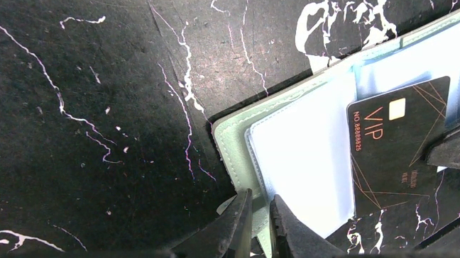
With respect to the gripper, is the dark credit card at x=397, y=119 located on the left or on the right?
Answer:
I'd say right.
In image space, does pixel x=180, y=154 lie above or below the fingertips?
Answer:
In the frame, pixel x=180, y=154 is above the fingertips.
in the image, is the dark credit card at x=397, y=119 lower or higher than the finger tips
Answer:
In the image, the dark credit card at x=397, y=119 appears higher than the finger tips.
